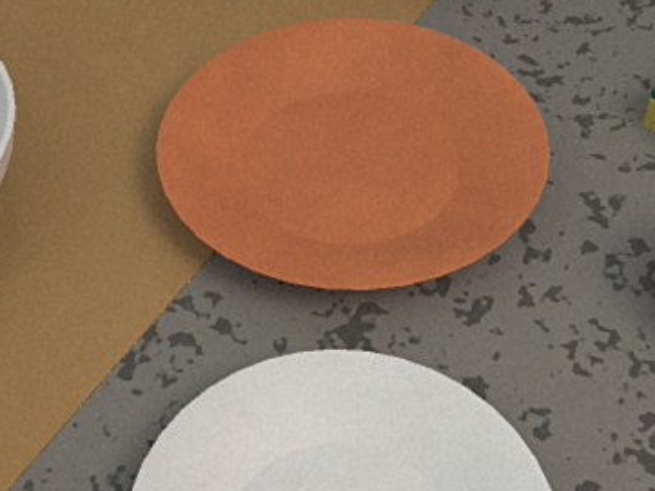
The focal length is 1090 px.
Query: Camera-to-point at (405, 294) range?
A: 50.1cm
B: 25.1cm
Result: A
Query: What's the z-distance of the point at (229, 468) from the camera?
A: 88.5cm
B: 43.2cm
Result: B
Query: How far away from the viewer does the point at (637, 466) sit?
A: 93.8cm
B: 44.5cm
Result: B
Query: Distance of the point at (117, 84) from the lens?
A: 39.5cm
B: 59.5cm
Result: B
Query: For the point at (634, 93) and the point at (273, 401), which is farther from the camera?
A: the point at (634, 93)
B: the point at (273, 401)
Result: A
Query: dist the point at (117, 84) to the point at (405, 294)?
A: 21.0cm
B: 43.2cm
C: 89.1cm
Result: A
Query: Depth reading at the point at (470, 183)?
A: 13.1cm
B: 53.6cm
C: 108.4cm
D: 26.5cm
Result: B
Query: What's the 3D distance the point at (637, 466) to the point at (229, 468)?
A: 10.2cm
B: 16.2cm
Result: B
